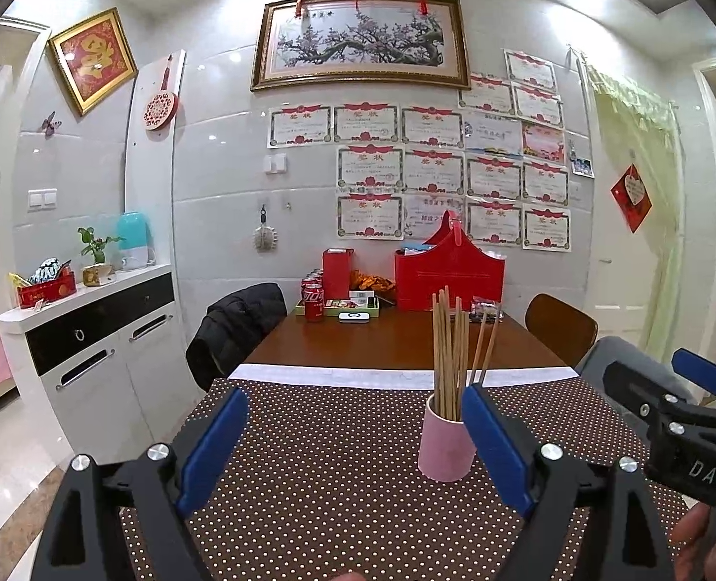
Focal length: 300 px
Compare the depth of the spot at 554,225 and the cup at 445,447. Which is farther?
That's the spot at 554,225.
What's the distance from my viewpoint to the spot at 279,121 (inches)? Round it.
Around 46 in.
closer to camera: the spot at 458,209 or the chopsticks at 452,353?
Going with the chopsticks at 452,353.
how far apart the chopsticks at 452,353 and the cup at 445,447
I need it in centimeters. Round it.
The distance is about 13 cm.
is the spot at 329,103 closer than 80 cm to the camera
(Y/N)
N
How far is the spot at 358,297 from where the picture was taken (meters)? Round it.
Depth: 1.14 m.
